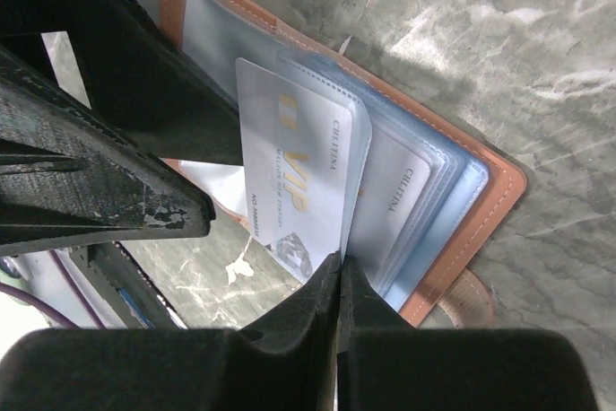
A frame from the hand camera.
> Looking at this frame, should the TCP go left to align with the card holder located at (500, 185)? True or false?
false
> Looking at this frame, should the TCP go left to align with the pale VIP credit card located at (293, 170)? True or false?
true
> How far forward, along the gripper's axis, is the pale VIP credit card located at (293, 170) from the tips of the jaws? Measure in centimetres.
about 2.3 centimetres
